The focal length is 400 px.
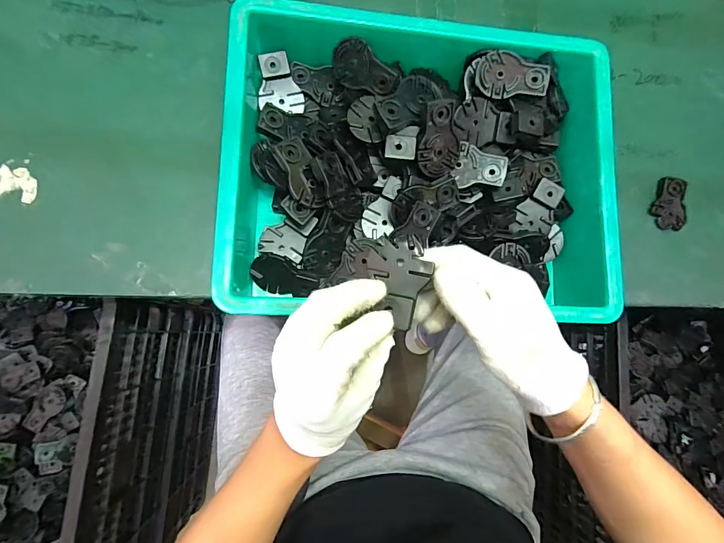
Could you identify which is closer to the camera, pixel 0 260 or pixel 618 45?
pixel 0 260

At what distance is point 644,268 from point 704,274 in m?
0.073

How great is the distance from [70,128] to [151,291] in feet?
0.574

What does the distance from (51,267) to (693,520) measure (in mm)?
558

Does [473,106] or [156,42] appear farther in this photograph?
[156,42]

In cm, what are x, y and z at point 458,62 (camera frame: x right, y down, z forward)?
(9.3, -20.0, 38.6)

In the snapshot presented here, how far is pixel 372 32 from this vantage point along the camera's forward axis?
38.1 centimetres

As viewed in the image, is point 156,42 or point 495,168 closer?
point 495,168

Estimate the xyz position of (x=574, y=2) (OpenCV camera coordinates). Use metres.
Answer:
(0.255, -0.319, 0.478)

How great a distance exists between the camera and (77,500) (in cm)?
46.9

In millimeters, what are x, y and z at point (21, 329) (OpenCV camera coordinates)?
(-515, 90, 611)

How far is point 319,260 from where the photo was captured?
36.8 centimetres

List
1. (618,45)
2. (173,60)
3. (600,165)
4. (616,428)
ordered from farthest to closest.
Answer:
(618,45) → (173,60) → (600,165) → (616,428)

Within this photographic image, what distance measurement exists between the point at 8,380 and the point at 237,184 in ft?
1.731

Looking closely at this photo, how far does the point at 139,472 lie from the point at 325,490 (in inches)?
14.42

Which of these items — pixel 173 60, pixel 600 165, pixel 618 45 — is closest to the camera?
pixel 600 165

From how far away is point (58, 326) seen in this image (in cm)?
61.9

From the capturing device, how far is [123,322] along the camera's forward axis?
1.788 feet

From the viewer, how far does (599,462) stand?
0.855 feet

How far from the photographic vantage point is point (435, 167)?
35.5 centimetres

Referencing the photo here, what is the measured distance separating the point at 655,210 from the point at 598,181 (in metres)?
0.140

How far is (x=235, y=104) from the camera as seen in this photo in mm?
329

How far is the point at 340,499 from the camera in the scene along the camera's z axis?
1.397 feet
